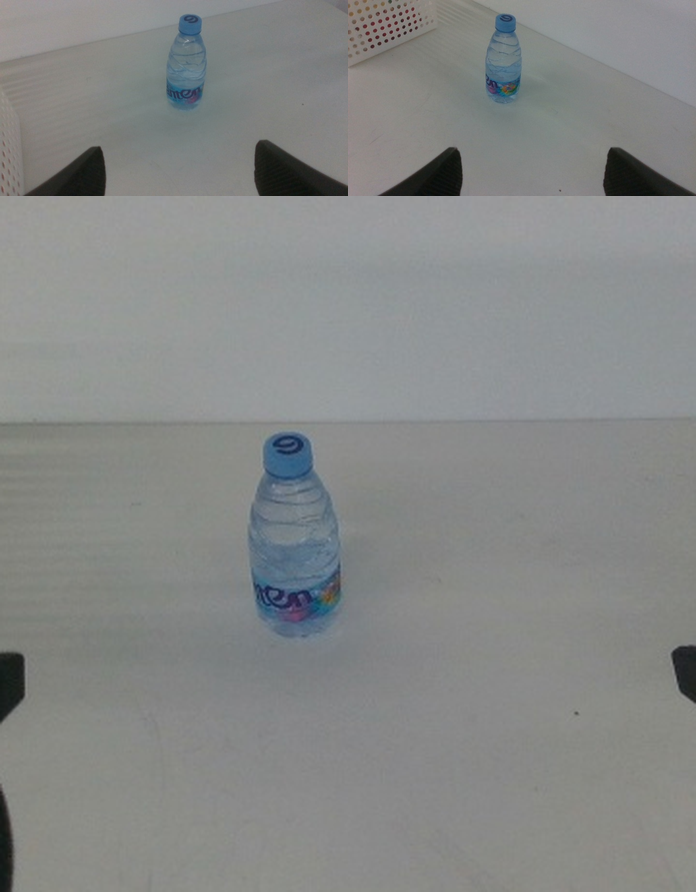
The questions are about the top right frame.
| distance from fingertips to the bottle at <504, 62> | 12.0 inches |
